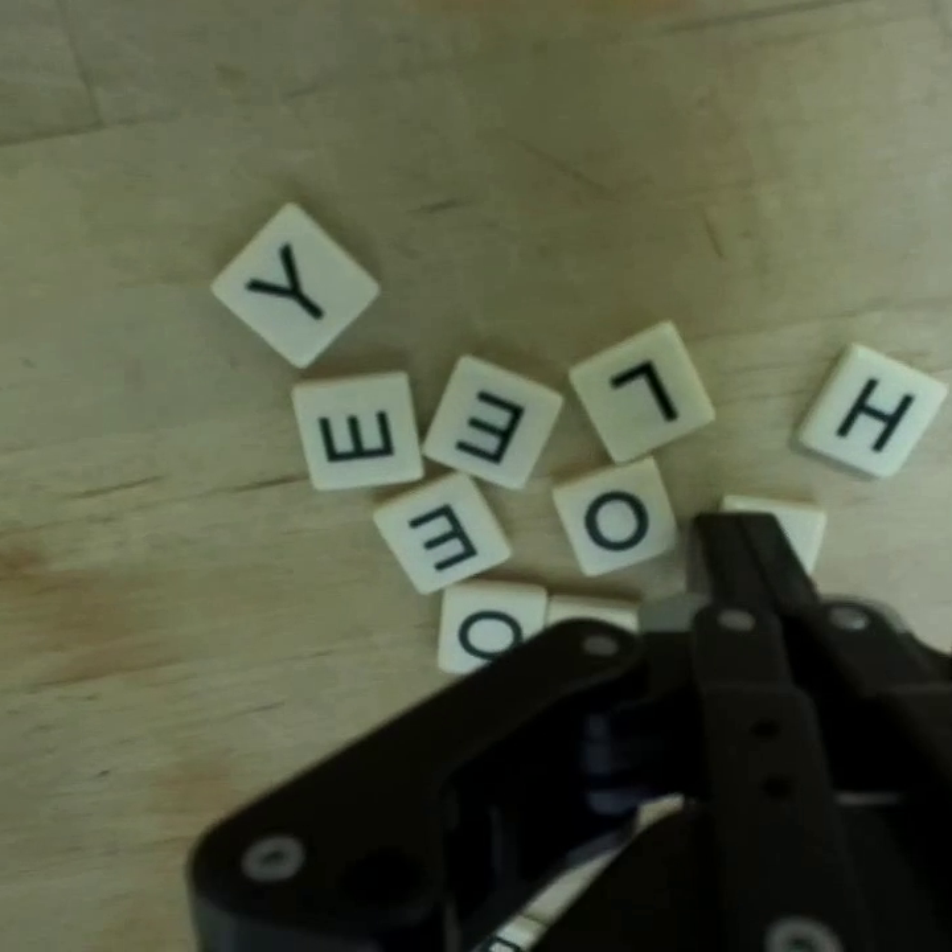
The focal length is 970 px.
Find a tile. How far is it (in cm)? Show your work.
Position in the image: (298, 288)
Opposite edges: (248, 242), (342, 332)
Span in pixels = sqrt((342 - 248)**2 + (332 - 242)**2) = 130 px
Physical span ~ 1.9 cm
Distance = focal length * physical span / span in pixels = 970 * 1.9 / 130 = 14.2 cm
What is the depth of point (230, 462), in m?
0.167
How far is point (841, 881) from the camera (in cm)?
7.4
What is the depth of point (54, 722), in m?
0.188
